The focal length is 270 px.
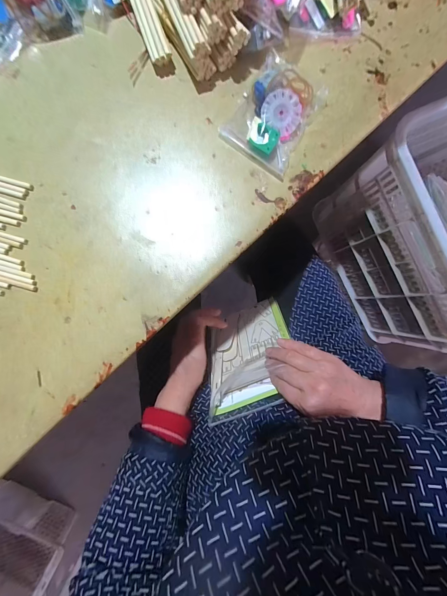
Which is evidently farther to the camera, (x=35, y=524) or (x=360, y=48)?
(x=35, y=524)

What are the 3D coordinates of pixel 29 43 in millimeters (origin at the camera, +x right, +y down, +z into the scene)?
(-203, -266, 277)

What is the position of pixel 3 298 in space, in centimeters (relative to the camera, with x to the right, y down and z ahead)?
(-21.9, 0.1, 26.4)

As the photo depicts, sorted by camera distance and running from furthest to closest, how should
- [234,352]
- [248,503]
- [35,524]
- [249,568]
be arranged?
1. [35,524]
2. [234,352]
3. [248,503]
4. [249,568]

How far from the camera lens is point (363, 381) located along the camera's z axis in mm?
308

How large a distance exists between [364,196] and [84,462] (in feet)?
4.075

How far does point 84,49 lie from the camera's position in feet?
0.911

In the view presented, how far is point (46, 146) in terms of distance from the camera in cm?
27.3

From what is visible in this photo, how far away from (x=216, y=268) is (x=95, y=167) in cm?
16.2

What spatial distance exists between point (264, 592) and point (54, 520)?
1094mm

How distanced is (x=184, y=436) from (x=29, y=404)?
0.191 meters

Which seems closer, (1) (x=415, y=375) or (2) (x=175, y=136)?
(2) (x=175, y=136)

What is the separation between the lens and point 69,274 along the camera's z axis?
0.880 ft

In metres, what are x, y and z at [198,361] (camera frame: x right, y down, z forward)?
(-0.036, 0.091, 0.380)

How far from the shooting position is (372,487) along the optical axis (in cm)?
17.5

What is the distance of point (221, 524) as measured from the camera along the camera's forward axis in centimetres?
18.0

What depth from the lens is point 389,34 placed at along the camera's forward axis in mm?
295

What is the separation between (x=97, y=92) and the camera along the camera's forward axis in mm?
277

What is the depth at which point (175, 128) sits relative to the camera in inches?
10.96

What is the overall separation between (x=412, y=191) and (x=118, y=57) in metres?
0.424

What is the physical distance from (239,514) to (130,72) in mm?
404

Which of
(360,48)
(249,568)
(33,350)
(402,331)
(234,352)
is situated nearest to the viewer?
(249,568)

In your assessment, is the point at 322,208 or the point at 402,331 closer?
the point at 402,331
